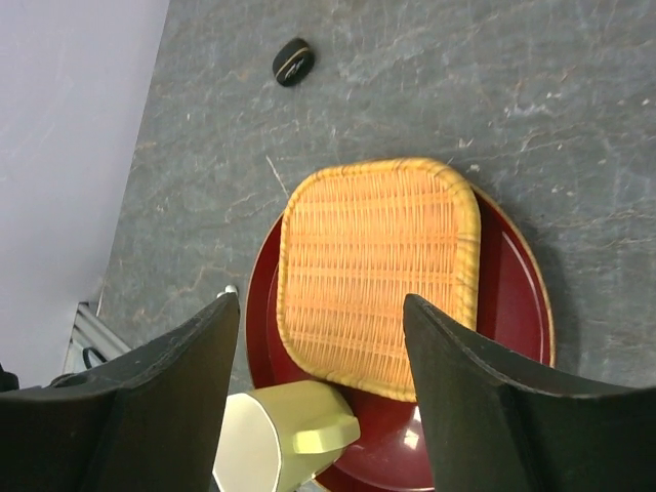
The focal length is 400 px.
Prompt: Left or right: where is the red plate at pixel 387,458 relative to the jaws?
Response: Right

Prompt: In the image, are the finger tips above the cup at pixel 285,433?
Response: Yes

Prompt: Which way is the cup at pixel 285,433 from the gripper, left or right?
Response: Left

